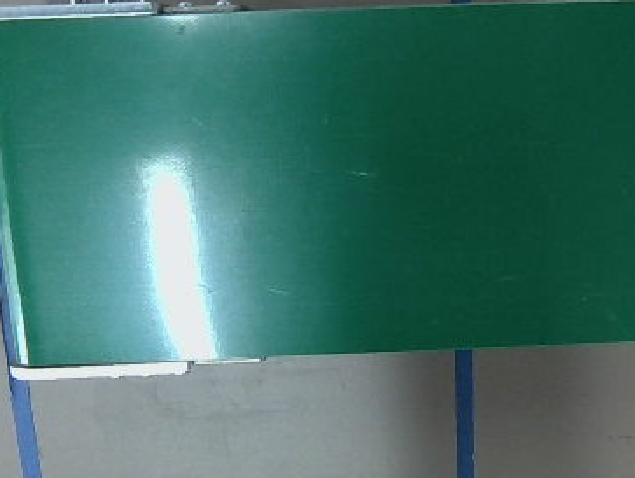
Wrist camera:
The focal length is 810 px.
The range from the camera to point (53, 224) is 36.1 cm.
Along the camera's viewing axis, point (55, 48) is 34.6 cm out.
Point (445, 132) sits 35.0 cm from the camera.
The distance between the lens and point (366, 165) is 35.3 cm.
Taking depth into account, point (445, 132) and point (104, 62) are 14.7 cm apart.
Point (170, 109) sits 35.1 cm from the camera.
The picture puts point (104, 62) at a depth of 34.7 cm.
